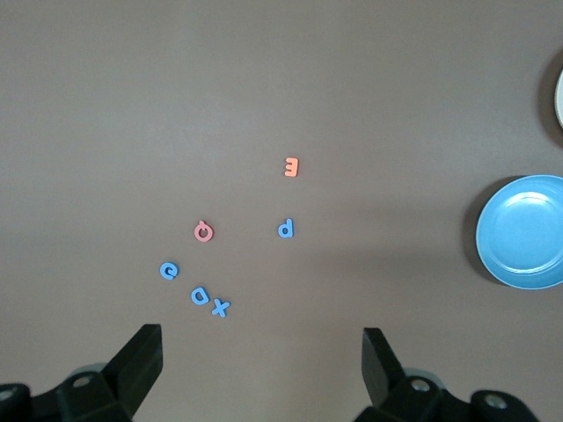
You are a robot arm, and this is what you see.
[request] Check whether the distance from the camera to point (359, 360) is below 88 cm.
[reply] yes
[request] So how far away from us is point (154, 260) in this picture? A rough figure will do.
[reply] 64 cm
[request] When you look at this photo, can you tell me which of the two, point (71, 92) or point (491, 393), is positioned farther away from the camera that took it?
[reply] point (71, 92)
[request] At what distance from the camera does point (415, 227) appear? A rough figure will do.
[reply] 61 cm
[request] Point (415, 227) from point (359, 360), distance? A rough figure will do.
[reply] 28 cm
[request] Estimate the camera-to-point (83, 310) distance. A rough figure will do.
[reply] 66 cm
